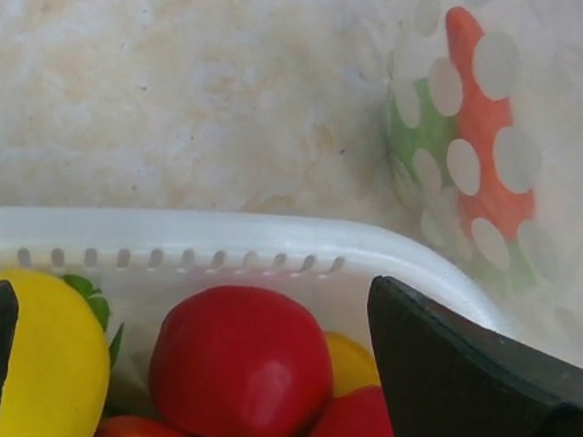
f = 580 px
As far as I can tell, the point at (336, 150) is 40.9 cm from the camera.
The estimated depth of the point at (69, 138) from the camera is 34.9 cm.
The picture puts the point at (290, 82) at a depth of 40.9 cm.
